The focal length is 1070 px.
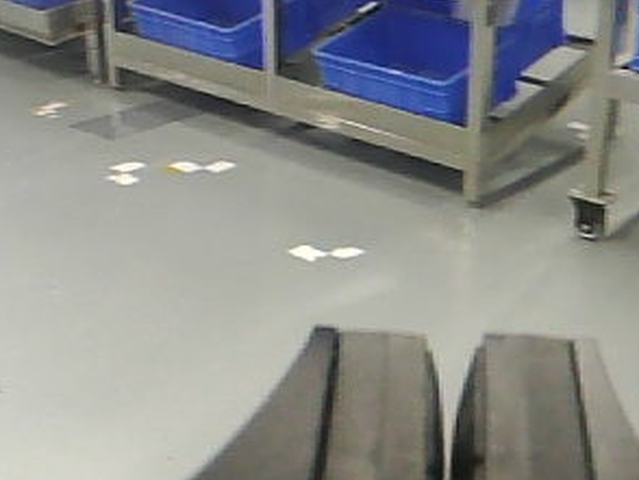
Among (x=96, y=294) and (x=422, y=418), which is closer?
(x=422, y=418)

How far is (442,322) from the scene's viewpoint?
191.9cm

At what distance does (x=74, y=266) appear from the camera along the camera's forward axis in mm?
2114

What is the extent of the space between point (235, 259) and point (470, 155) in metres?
0.576

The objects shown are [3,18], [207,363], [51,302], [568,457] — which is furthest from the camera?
[3,18]

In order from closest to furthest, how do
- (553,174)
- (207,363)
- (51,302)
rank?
1. (207,363)
2. (51,302)
3. (553,174)

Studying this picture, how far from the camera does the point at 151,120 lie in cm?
285.1

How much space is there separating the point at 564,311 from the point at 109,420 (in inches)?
32.27

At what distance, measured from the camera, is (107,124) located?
281.2 cm

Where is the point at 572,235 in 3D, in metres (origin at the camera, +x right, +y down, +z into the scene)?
(0.535, -0.008, 2.243)

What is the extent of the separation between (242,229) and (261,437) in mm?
2166

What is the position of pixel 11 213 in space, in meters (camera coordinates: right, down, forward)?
(-0.637, -0.058, 2.322)

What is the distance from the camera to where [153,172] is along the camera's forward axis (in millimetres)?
2526

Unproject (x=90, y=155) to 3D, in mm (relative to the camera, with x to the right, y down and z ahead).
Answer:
(-544, -205, 2621)

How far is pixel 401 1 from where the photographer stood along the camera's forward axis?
8.804 feet

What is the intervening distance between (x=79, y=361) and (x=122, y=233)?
1.577ft

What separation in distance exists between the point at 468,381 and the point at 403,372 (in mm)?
24

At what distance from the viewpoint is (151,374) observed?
177.1 centimetres

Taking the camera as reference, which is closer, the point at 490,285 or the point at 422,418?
the point at 422,418

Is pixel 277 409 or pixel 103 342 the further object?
pixel 103 342

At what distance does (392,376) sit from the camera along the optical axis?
0.347ft

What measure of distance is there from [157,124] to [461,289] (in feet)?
3.678

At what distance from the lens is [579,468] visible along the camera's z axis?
9.2 centimetres
